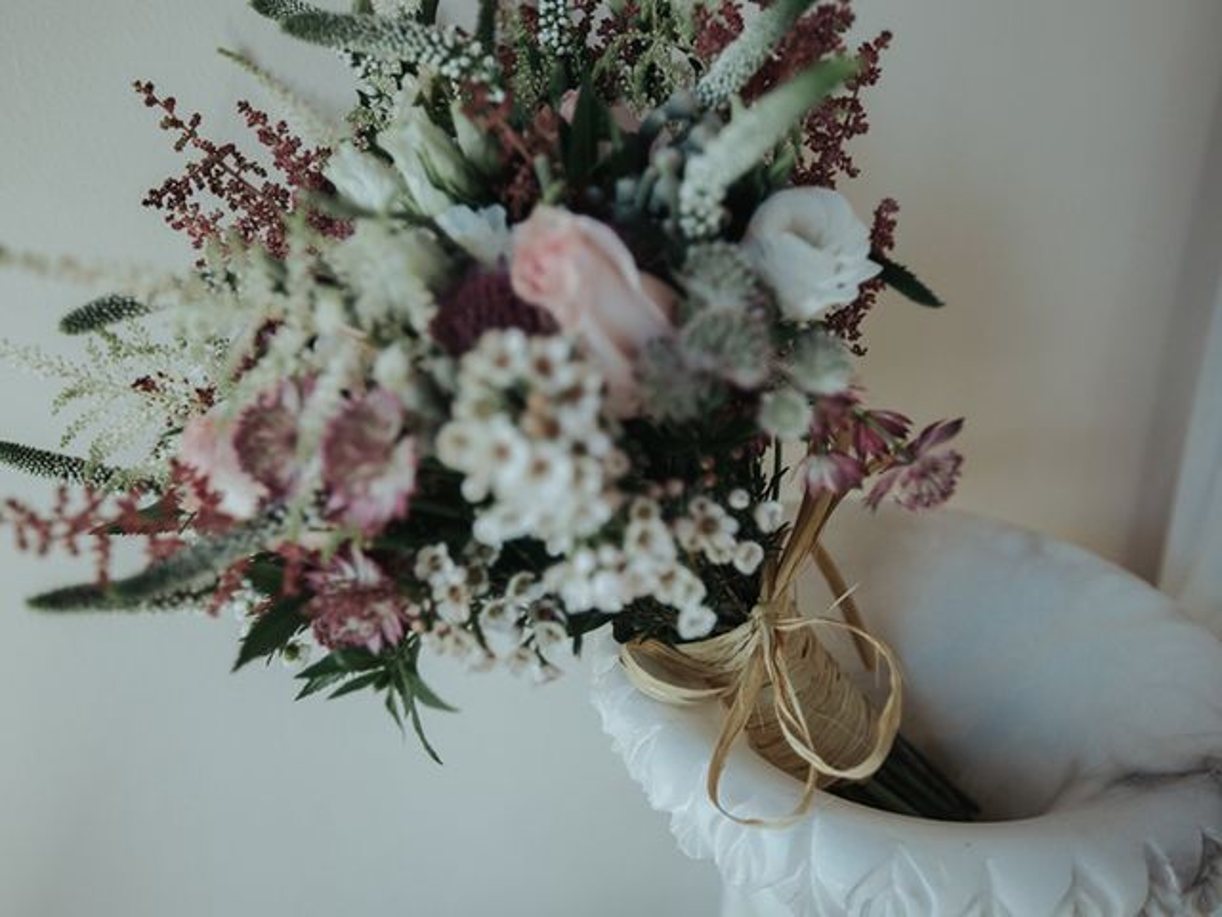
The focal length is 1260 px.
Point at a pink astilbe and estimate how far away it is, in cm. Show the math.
Pixel: (237, 182)
Edge pixels: (134, 86), (350, 226)
Size in pixels = sqrt((350 - 134)**2 + (226 - 86)**2) = 257 px
True size ~ 9.9 cm
Distance from the camera = focal length * true size / size in pixels = 1260 * 9.9 / 257 = 48.5 cm
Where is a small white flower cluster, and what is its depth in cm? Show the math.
Pixel: (531, 442)
Edge pixels: (501, 331), (564, 553)
Size in pixels = sqrt((564 - 501)**2 + (553 - 331)**2) = 231 px
True size ~ 6.0 cm
Distance from the camera = focal length * true size / size in pixels = 1260 * 6.0 / 231 = 32.7 cm
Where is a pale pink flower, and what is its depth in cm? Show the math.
Pixel: (592, 293)
Edge pixels: (533, 213), (638, 405)
Size in pixels = sqrt((638 - 533)**2 + (405 - 213)**2) = 219 px
True size ~ 6.1 cm
Distance from the camera = focal length * true size / size in pixels = 1260 * 6.1 / 219 = 35.1 cm
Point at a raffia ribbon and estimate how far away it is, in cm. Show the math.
Pixel: (781, 681)
Edge pixels: (766, 570), (827, 784)
Size in pixels = sqrt((827 - 766)**2 + (784 - 570)**2) = 223 px
True size ~ 8.9 cm
Distance from the camera = focal length * true size / size in pixels = 1260 * 8.9 / 223 = 50.3 cm
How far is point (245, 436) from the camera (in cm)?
36.9
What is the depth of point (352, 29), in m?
0.41
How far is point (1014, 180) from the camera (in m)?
0.68
